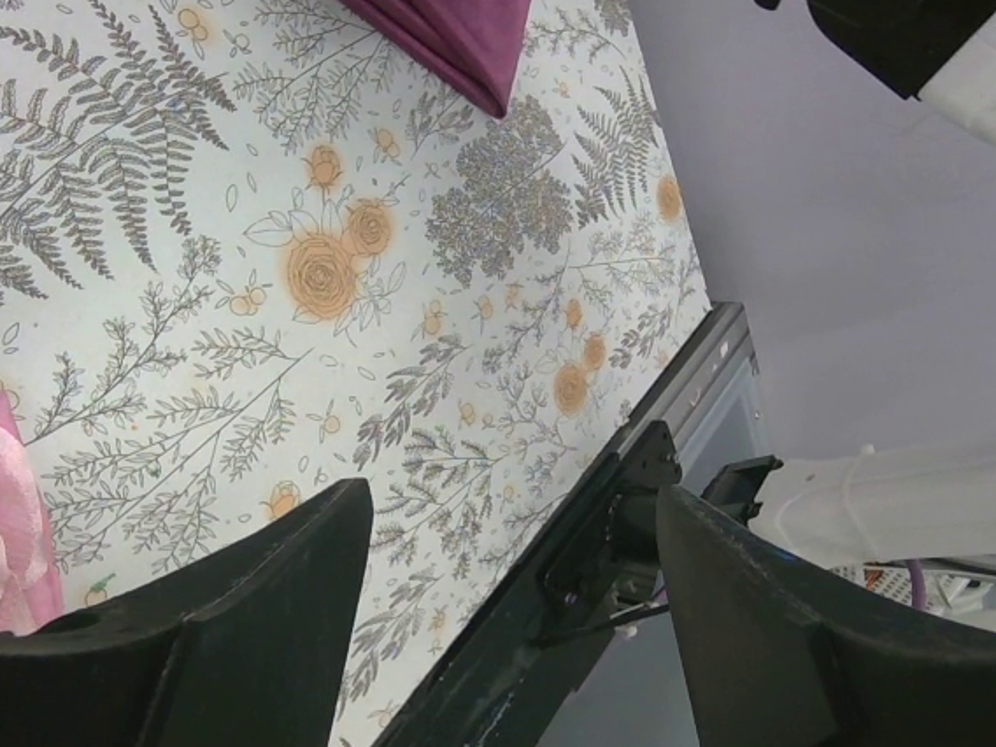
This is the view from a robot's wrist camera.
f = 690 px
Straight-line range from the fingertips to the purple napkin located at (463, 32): 33.8 centimetres.
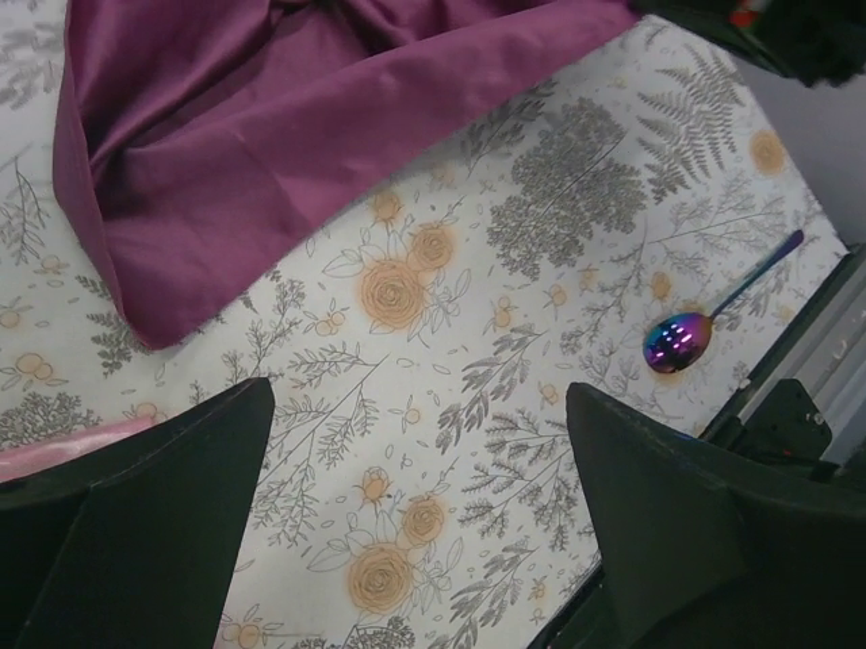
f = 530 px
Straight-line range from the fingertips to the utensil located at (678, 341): 30.4 centimetres.
